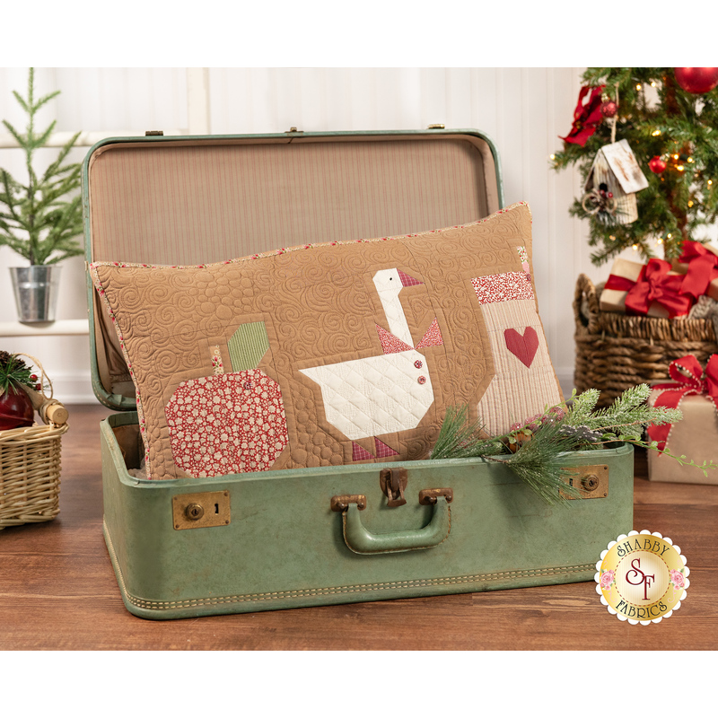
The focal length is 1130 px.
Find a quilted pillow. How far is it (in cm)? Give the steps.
Location: (330, 346)
Edges: (133, 375), (538, 321)
Span in the image = sqrt((538 - 133)^2 + (375 - 321)^2) = 409 px
Physical span ≈ 55.0 cm
Depth = focal length * physical span / span in the image = 1130 * 55.0 / 409 = 152.0 cm
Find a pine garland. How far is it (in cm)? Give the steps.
Location: (556, 438)
Edges: (430, 457), (680, 419)
Span in the image = sqrt((680 - 430)^2 + (457 - 419)^2) = 253 px
Physical span ≈ 33.8 cm
Depth = focal length * physical span / span in the image = 1130 * 33.8 / 253 = 151.0 cm
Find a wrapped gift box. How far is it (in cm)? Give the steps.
Location: (626, 282)
Edges: (606, 284), (689, 304)
Span in the image = sqrt((689 - 606)^2 + (304 - 284)^2) = 85 px
Physical span ≈ 17.0 cm
Depth = focal length * physical span / span in the image = 1130 * 17.0 / 85 = 226.0 cm
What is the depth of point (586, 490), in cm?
149.4
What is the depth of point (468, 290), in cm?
158.0
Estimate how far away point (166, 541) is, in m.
1.411
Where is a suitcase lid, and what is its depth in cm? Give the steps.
Location: (269, 200)
Edges: (86, 243), (495, 153)
Span in the image = sqrt((495 - 86)^2 + (243 - 153)^2) = 419 px
Physical span ≈ 69.0 cm
Depth = focal length * physical span / span in the image = 1130 * 69.0 / 419 = 186.1 cm
